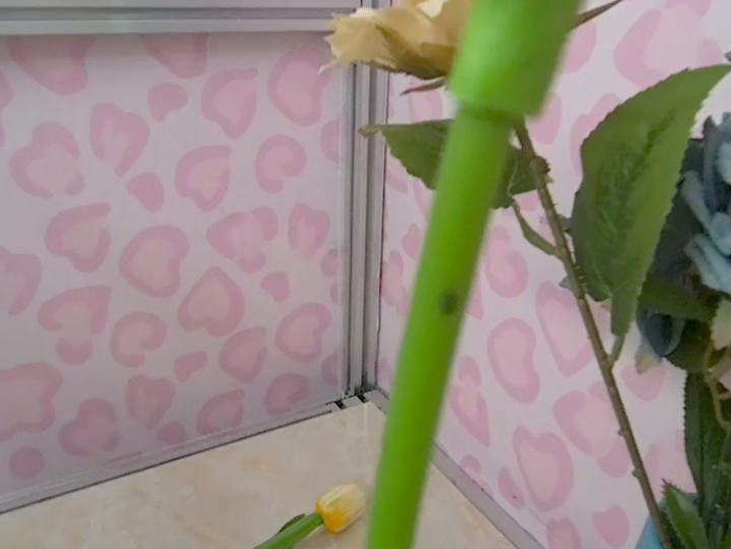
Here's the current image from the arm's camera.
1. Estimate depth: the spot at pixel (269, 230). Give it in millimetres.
743 mm
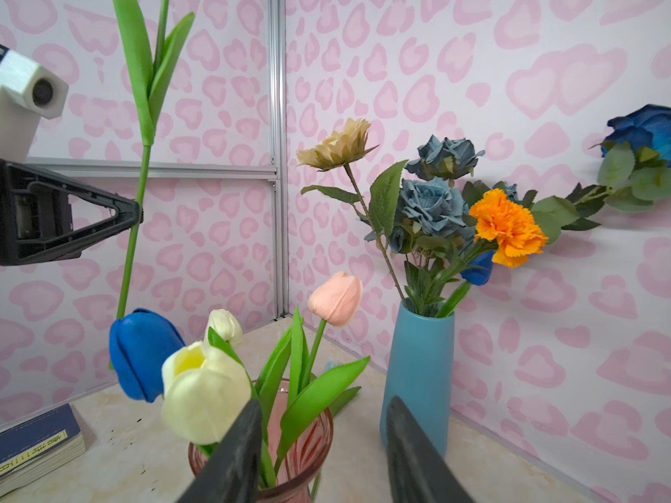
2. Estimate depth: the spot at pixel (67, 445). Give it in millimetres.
382 mm
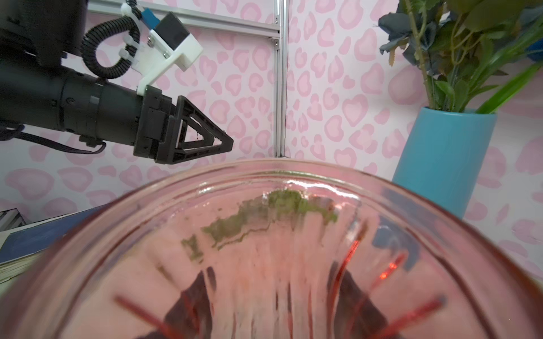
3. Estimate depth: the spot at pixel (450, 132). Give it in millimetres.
219 mm
